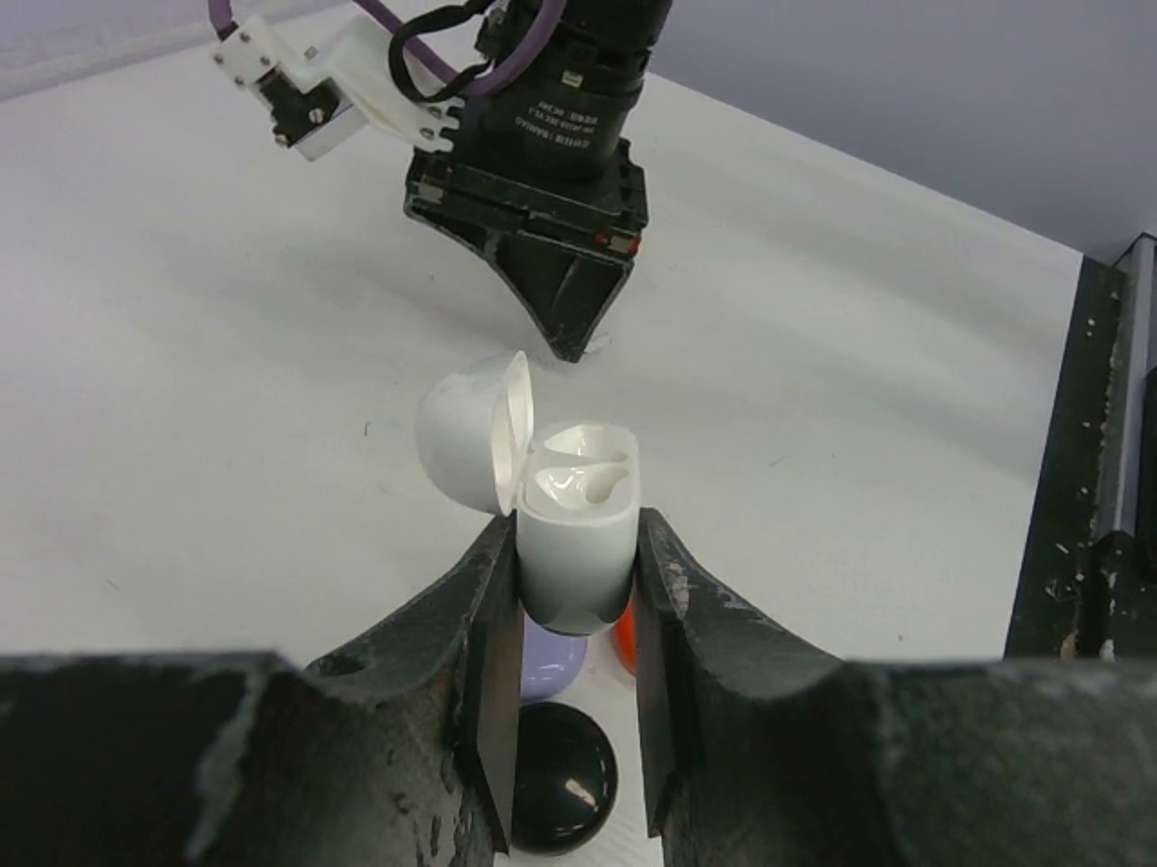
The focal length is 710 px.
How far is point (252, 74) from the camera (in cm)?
25.7
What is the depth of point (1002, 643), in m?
0.321
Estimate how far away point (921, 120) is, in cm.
64.8
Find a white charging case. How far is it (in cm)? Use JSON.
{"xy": [568, 477], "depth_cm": 12.1}
